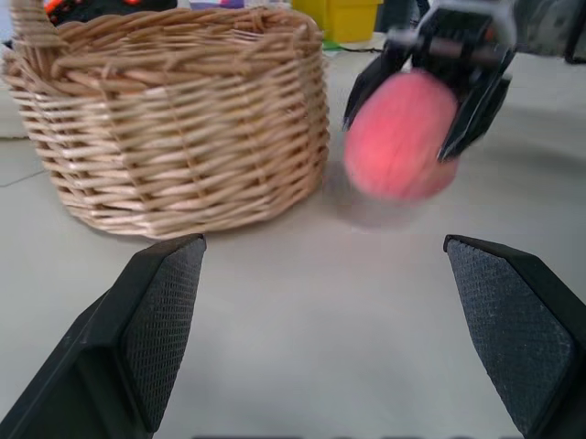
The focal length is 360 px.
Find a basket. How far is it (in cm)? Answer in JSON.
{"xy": [173, 110], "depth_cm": 17.3}
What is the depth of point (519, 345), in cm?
7.1
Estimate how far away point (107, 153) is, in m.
0.184
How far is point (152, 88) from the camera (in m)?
0.167
